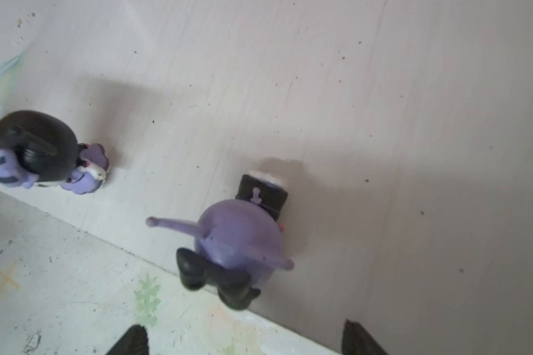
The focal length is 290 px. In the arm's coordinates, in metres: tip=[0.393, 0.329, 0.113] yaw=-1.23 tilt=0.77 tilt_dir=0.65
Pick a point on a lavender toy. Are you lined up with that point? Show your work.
Lavender toy: pixel (237, 258)
Going straight down, the gripper lands at: (264, 318)
Offset right in the image ≈ -0.002 m
Offset up in the image ≈ 0.024 m
Image right, in the arm's axes = (cos(yaw), sin(yaw)) = (cos(-1.23), sin(-1.23)) = (0.334, -0.942)
Image up, in the arm's axes = (-sin(yaw), cos(yaw)) = (0.942, 0.334)
Move = offset right × image right + offset up × image up = -0.002 × (0.334, -0.942) + 0.024 × (0.942, 0.334) = (0.022, 0.010) m
New position = tip + move = (0.393, 0.329) + (0.022, 0.010) = (0.415, 0.339) m
Length of the move = √(0.022² + 0.010²) = 0.024 m
Lined up (within 0.02 m)? 0.024 ≥ 0.02, so no
